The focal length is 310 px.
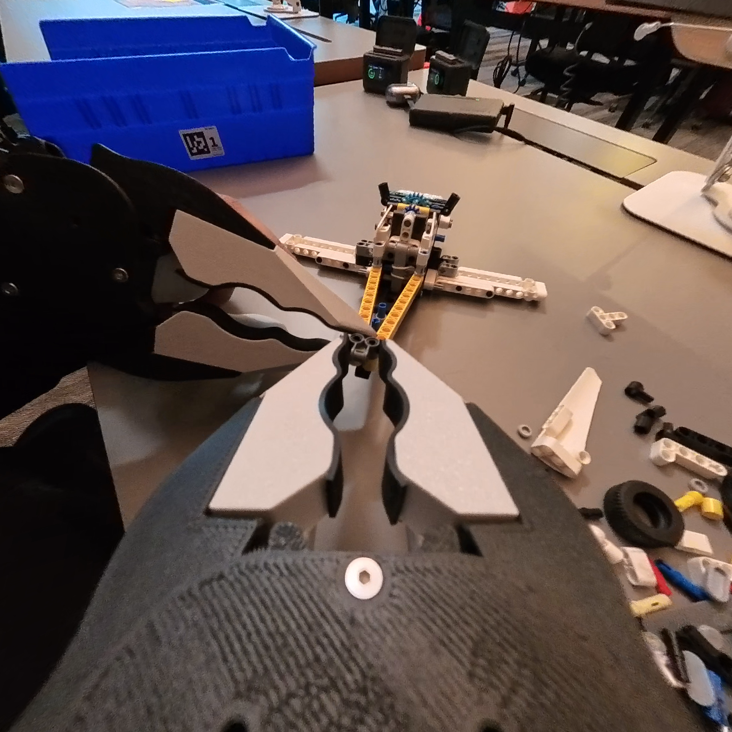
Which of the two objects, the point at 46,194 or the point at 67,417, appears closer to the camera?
the point at 46,194

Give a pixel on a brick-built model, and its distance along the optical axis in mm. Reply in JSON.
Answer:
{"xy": [408, 245], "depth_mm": 217}

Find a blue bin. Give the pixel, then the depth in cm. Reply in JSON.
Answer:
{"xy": [158, 99], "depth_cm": 30.9}

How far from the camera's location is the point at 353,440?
0.18 metres

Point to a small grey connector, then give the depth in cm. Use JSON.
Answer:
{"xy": [362, 347], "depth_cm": 15.0}

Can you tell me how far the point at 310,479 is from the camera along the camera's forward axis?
0.07 metres

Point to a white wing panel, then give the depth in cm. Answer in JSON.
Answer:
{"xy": [566, 428], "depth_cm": 18.9}

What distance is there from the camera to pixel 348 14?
3.29m

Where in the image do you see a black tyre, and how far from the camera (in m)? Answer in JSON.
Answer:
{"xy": [643, 515], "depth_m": 0.161}

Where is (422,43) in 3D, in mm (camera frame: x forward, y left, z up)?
(2098, -384, 2204)

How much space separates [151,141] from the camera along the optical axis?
1.097ft

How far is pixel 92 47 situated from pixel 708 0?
2.130 feet

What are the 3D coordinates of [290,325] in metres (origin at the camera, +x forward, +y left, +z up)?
(0.233, 0.057, 0.031)

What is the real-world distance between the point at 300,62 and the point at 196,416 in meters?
0.38

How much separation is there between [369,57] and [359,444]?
0.68 metres

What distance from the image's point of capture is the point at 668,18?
0.881 feet

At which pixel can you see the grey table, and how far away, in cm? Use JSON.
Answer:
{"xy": [515, 357], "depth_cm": 22.2}

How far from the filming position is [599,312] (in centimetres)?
24.1

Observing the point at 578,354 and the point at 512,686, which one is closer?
the point at 512,686

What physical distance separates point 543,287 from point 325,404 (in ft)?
0.77

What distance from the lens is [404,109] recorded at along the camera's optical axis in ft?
1.73

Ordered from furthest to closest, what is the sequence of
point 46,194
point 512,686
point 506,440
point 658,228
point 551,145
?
point 551,145 → point 658,228 → point 46,194 → point 506,440 → point 512,686

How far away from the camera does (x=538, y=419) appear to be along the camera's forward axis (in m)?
0.19
